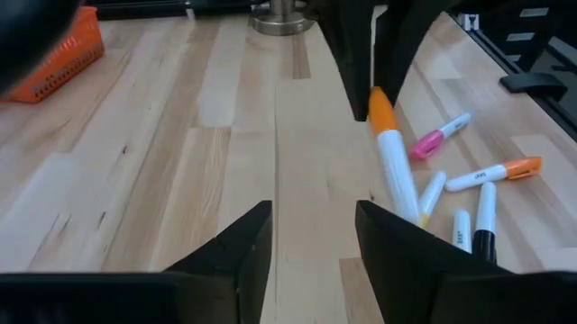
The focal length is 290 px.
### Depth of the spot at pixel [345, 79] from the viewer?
It's about 17.7 centimeters away.

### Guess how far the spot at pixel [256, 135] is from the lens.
Maybe 28.7 centimeters.

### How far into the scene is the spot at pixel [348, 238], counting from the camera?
I'd estimate 21.0 centimeters.

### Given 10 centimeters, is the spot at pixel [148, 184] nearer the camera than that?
No

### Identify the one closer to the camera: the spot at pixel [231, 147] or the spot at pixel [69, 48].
That's the spot at pixel [231, 147].

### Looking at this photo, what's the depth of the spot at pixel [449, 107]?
Depth: 30.3 centimeters.

